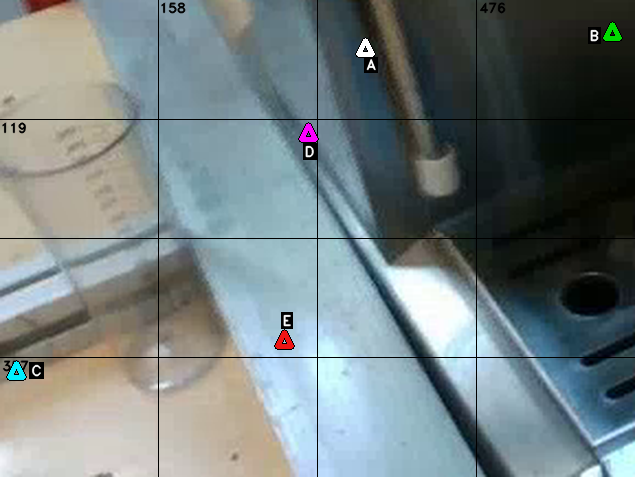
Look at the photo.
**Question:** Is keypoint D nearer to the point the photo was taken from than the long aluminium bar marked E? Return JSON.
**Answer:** {"result": false}

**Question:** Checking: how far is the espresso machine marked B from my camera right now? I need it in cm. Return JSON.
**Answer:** {"result_cm": 43.5}

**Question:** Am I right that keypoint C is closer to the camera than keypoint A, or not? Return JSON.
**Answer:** {"result": false}

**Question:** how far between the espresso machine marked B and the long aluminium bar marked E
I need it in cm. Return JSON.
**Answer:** {"result_cm": 14.9}

